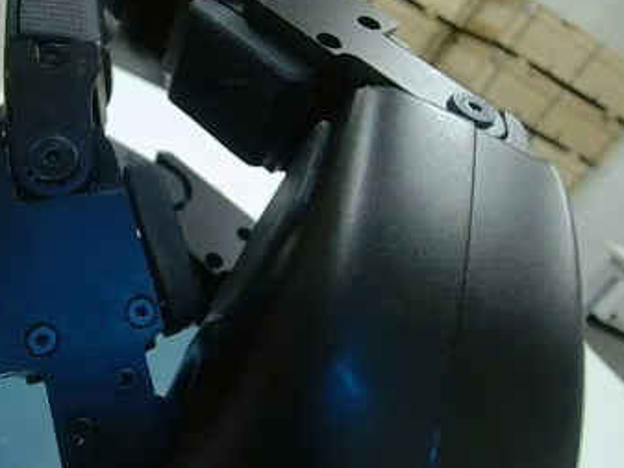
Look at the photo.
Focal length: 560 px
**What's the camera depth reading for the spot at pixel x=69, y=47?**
The spot at pixel x=69, y=47 sits about 2.9 inches away.

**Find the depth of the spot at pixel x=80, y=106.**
The depth is 2.8 inches.

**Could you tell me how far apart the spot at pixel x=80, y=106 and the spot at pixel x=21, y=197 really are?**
Best guess: 0.6 inches.

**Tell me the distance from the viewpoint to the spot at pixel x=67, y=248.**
Depth: 2.8 inches.

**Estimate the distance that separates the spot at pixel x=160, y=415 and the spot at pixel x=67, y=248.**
Roughly 1.0 inches.

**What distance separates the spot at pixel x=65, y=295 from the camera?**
Estimated at 2.7 inches.

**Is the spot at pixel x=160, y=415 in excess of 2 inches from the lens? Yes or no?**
Yes.

